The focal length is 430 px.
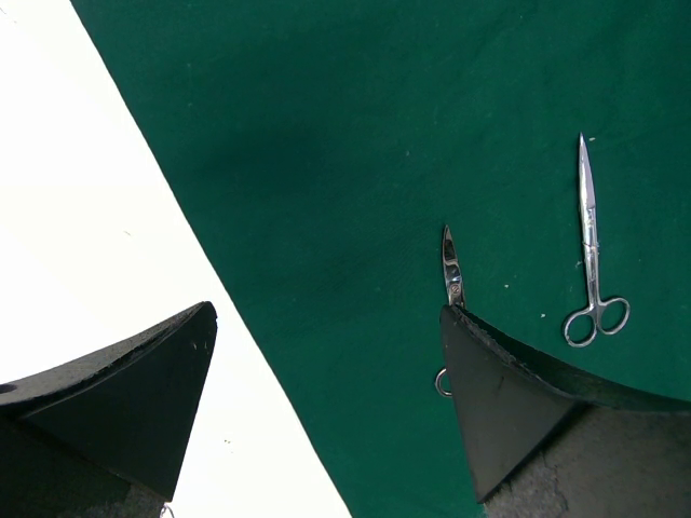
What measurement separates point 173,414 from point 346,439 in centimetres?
22.1

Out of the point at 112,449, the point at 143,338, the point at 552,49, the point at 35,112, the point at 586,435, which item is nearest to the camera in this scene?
the point at 586,435

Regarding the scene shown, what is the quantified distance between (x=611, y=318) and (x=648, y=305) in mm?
30

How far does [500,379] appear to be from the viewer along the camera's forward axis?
0.306ft

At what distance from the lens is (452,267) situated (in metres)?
0.275

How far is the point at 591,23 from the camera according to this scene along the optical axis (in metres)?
0.236

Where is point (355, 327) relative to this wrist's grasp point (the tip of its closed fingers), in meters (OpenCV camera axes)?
(0.013, 0.024, 0.128)

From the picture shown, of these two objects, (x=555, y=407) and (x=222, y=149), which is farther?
(x=222, y=149)

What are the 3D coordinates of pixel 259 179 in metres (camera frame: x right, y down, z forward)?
(-0.046, -0.047, 0.235)

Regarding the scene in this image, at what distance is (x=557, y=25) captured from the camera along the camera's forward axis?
233 millimetres

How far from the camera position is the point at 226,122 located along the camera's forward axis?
222 mm

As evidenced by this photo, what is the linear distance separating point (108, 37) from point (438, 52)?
6.54 inches

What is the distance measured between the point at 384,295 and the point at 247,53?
6.25 inches

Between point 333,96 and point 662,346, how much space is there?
1.041 ft

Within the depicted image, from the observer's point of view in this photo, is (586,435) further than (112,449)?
No

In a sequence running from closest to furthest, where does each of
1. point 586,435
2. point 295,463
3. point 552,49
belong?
1. point 586,435
2. point 552,49
3. point 295,463

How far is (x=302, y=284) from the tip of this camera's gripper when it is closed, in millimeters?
113

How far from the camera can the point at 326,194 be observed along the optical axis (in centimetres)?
24.5

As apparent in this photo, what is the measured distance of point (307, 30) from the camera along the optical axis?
0.213 meters

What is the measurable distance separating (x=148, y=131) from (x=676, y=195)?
335 mm

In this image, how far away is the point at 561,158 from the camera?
10.30 inches

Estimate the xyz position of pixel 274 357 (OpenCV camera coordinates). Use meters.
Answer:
(-0.044, 0.061, 0.275)

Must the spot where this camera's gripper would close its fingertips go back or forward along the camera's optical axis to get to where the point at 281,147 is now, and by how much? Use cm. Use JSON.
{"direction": "forward", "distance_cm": 8.2}

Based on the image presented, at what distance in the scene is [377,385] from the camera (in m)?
0.297

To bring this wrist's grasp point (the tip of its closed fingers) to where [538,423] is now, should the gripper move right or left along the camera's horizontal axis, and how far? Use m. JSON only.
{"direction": "right", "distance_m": 0.040}

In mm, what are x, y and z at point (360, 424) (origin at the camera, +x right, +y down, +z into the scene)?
(12, 116, 306)

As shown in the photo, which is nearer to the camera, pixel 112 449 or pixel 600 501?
pixel 600 501
